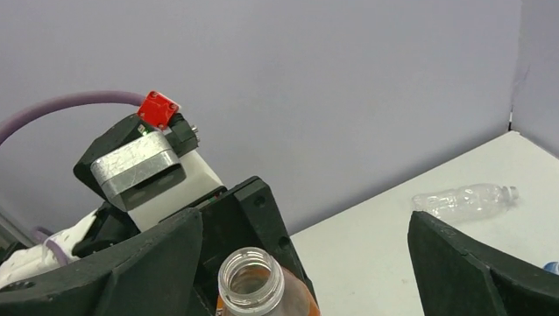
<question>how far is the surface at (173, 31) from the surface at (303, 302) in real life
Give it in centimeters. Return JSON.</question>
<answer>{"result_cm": 49}</answer>
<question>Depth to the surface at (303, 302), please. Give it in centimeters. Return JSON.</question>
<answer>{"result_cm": 19}</answer>
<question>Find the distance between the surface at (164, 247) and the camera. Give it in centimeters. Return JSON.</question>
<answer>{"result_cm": 11}</answer>
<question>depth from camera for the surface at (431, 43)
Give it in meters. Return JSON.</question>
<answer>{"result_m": 0.71}</answer>
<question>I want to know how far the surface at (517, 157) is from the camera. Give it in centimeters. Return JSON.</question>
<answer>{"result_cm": 83}</answer>
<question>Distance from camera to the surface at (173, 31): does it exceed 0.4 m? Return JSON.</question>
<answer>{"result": true}</answer>
